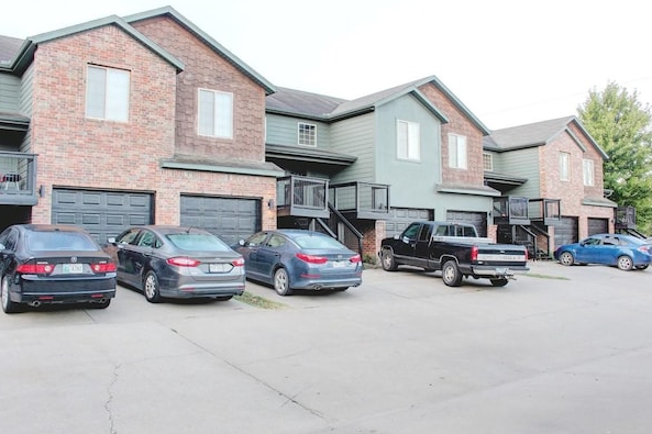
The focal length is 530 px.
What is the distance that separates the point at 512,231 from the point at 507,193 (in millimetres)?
4088

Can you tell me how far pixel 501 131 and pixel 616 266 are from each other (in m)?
12.9

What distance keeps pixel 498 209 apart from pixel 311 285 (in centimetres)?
1651

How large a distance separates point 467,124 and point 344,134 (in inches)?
270

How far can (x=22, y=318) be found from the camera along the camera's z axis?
8445 millimetres

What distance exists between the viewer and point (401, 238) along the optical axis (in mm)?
17068

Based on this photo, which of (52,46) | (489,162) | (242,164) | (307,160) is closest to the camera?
(52,46)

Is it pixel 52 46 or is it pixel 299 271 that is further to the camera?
pixel 52 46

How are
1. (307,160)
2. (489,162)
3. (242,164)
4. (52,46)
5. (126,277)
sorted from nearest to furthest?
(126,277) < (52,46) < (242,164) < (307,160) < (489,162)

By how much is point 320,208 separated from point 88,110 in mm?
7675

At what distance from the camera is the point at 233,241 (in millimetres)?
16710

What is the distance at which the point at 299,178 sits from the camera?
1746 centimetres

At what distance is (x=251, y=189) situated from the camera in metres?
16.9

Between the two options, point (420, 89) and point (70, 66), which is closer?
point (70, 66)

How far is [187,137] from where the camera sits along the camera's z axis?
1688 cm

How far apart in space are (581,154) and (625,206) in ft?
24.7

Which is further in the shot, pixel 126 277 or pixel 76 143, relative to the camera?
pixel 76 143

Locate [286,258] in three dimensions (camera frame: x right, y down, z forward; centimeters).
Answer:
(-90, 94, 1200)

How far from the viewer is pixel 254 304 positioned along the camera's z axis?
10.8m

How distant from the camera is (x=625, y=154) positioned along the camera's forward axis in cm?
3544

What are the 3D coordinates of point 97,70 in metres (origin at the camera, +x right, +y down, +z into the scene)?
(-6.42, -4.10, 14.78)

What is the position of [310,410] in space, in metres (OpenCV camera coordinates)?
(-0.15, 1.88, 5.18)

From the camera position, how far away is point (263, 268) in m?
12.8
